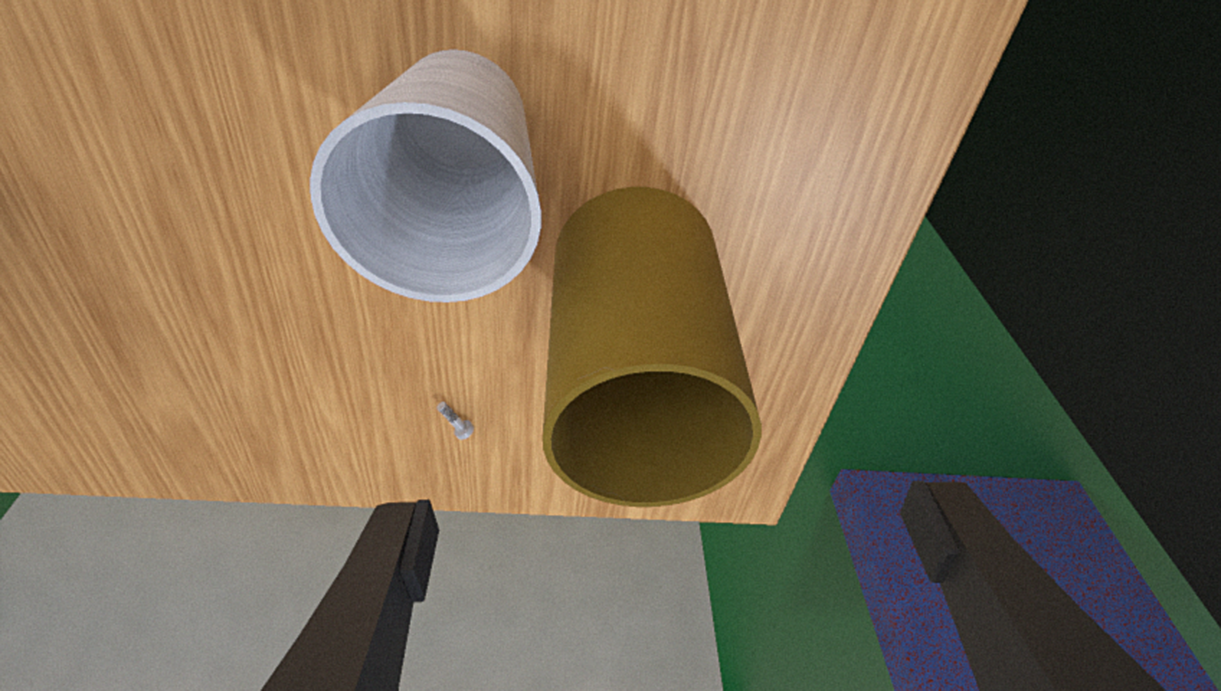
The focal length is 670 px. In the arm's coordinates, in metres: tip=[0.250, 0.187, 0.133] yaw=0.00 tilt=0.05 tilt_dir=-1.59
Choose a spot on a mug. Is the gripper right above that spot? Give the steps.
Mug: pixel (638, 320)
Going straight down, the gripper lands at: (627, 101)
Gap right in the picture ≈ 0.000 m
Gap up in the picture ≈ -0.038 m
Picture right, in the arm's axes = (cos(yaw), sin(yaw)) = (cos(0.00), sin(0.00)) = (1.000, 0.000)
Picture up, in the arm's axes = (-sin(yaw), cos(yaw)) = (0.000, 1.000)
Move = gap right · picture right + gap up · picture up = 0.000 · (1.000, 0.000) + (-0.038) · (0.000, 1.000) = (0.000, -0.038) m
Goal = tip + move = (0.250, 0.187) + (0.000, -0.038) = (0.250, 0.149) m
Length of the move = √(0.000² + (-0.038)²) = 0.038 m
Lined up (within 0.02 m)? 0.038 ≥ 0.02, so no
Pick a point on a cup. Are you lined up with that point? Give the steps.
Cup: pixel (432, 182)
Going straight down, the gripper lands at: (627, 101)
Gap right in the picture ≈ -0.078 m
Gap up in the picture ≈ -0.023 m
Picture right, in the arm's axes = (cos(yaw), sin(yaw)) = (cos(0.00), sin(0.00)) = (1.000, 0.000)
Picture up, in the arm's axes = (-sin(yaw), cos(yaw)) = (0.000, 1.000)
Move = gap right · picture right + gap up · picture up = -0.078 · (1.000, 0.000) + (-0.023) · (0.000, 1.000) = (-0.078, -0.023) m
Goal = tip + move = (0.250, 0.187) + (-0.078, -0.023) = (0.172, 0.164) m
Length of the move = √((-0.078)² + (-0.023)²) = 0.081 m
Lined up (within 0.02 m)? 0.081 ≥ 0.02, so no
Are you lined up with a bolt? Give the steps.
Bolt: pixel (457, 422)
Going straight down, the gripper lands at: (627, 101)
Gap right in the picture ≈ -0.098 m
Gap up in the picture ≈ -0.177 m
Picture right, in the arm's axes = (cos(yaw), sin(yaw)) = (cos(0.00), sin(0.00)) = (1.000, 0.000)
Picture up, in the arm's axes = (-sin(yaw), cos(yaw)) = (0.000, 1.000)
Move = gap right · picture right + gap up · picture up = -0.098 · (1.000, 0.000) + (-0.177) · (0.000, 1.000) = (-0.098, -0.177) m
Goal = tip + move = (0.250, 0.187) + (-0.098, -0.177) = (0.152, 0.010) m
Length of the move = √((-0.098)² + (-0.177)²) = 0.202 m
Lined up (within 0.02 m)? 0.202 ≥ 0.02, so no
